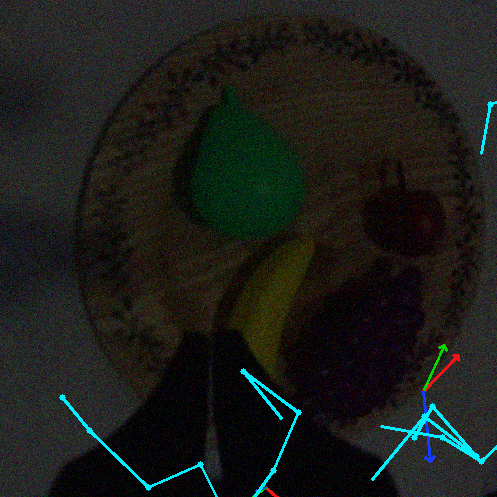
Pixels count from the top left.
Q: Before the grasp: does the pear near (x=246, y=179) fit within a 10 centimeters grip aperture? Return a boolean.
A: True
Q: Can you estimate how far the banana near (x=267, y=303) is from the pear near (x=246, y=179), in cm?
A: 8.5
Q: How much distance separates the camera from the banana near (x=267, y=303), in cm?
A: 33.3
